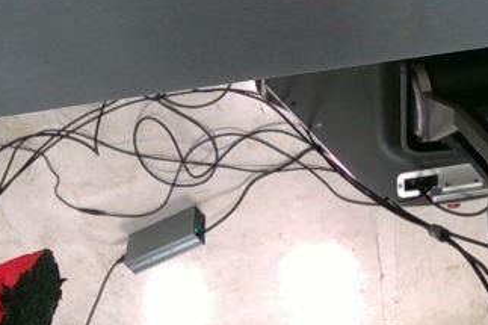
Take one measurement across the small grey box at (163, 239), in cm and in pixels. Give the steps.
Real size ≈ 21.5 cm
Edges: (124, 257), (204, 222)
Apparent size = √((204 − 124)² + (257 − 222)²) = 87 px
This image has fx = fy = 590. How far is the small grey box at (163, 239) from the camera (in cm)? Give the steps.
Depth = focal length × real size / apparent size = 590 × 21.5 / 87 = 145.8 cm
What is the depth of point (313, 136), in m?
1.004
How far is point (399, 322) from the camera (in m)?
1.754
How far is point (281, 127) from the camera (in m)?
1.307
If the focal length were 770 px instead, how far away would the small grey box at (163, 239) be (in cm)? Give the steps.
Depth = focal length × real size / apparent size = 770 × 21.5 / 87 = 190.3 cm
